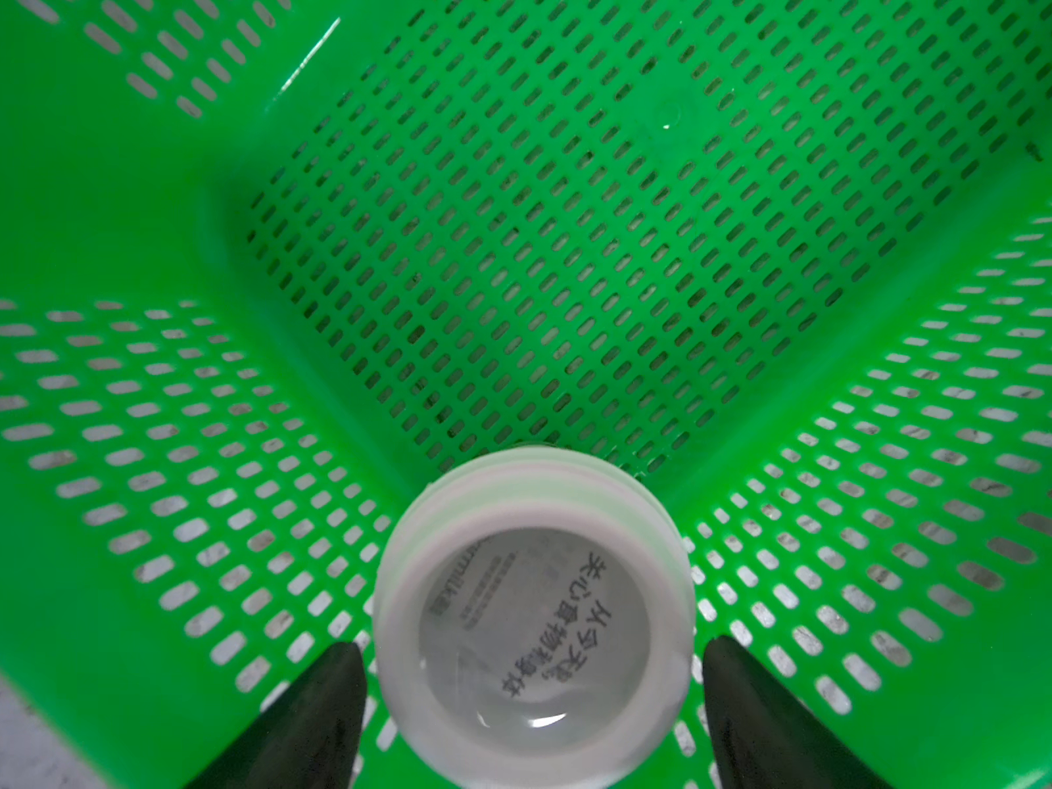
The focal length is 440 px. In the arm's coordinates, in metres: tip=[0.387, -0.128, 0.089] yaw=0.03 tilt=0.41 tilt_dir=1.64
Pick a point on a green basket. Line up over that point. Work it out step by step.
Green basket: at (113, 204)
Going straight down, the gripper lands at: (533, 652)
Gap right in the image ≈ -0.123 m
Gap up in the image ≈ 0.105 m
Image right, in the arm's axes = (cos(yaw), sin(yaw)) = (cos(0.03), sin(0.03)) = (1.000, 0.030)
Image up, in the arm's axes = (-sin(yaw), cos(yaw)) = (-0.030, 1.000)
Move = gap right × image right + gap up × image up = -0.123 × (1.000, 0.030) + 0.105 × (-0.030, 1.000) = (-0.126, 0.101) m
Goal = tip + move = (0.387, -0.128) + (-0.126, 0.101) = (0.261, -0.027) m
Length of the move = √((-0.126)² + 0.101²) = 0.161 m
Lined up before moving (within 0.02 m)? 0.161 ≥ 0.02, so no
